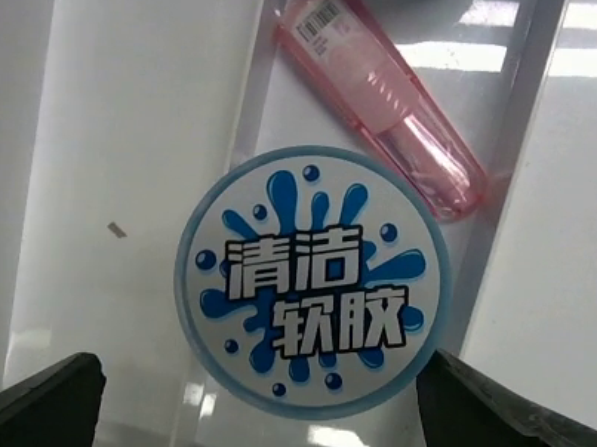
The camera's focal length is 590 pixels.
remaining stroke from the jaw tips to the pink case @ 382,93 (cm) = 8
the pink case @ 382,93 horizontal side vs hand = right
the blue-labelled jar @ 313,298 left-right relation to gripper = right
